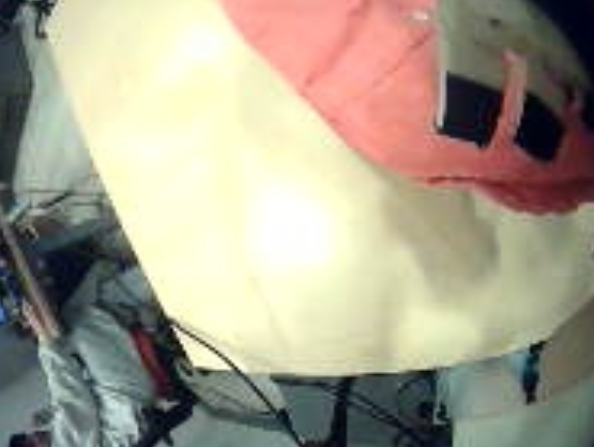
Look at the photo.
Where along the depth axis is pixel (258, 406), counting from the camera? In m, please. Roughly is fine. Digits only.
1.39

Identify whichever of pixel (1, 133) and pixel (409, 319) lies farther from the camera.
pixel (1, 133)

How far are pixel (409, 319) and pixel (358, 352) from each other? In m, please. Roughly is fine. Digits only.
0.07

